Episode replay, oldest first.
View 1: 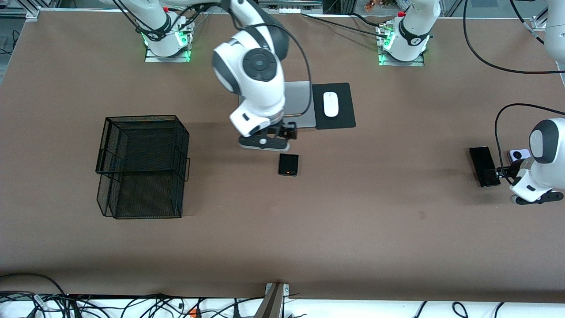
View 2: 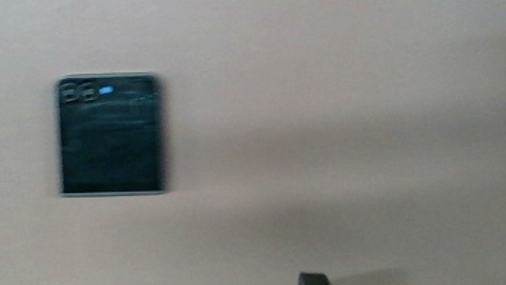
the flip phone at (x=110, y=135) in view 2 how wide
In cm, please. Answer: approx. 7.3 cm
